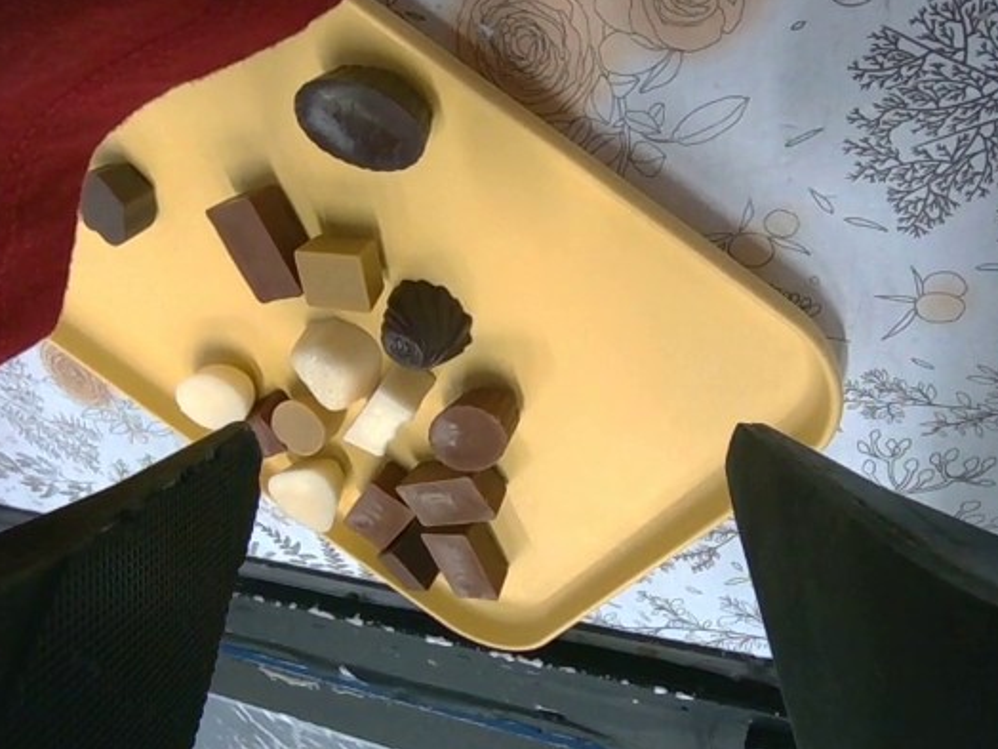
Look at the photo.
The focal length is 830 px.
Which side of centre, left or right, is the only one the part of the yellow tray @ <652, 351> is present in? Right
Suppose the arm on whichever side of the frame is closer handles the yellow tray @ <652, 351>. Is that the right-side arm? Yes
